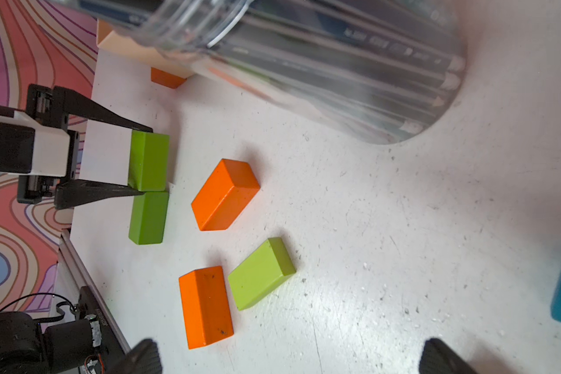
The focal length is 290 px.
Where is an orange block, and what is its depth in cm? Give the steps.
Pixel: (230, 188)
Edges: (199, 227), (248, 164)
Apparent span = √((248 − 199)² + (227 − 164)²) = 80 px
Physical span ≈ 6.8 cm
Distance = focal length × physical span / apparent span = 290 × 6.8 / 80 = 24.6 cm
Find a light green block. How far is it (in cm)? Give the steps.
Pixel: (265, 270)
Edges: (246, 258), (273, 290)
Apparent span = √((273 − 246)² + (290 − 258)²) = 42 px
Physical span ≈ 3.3 cm
Distance = focal length × physical span / apparent span = 290 × 3.3 / 42 = 22.8 cm
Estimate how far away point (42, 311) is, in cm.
65.8
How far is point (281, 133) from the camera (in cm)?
24.6
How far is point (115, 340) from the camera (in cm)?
42.1
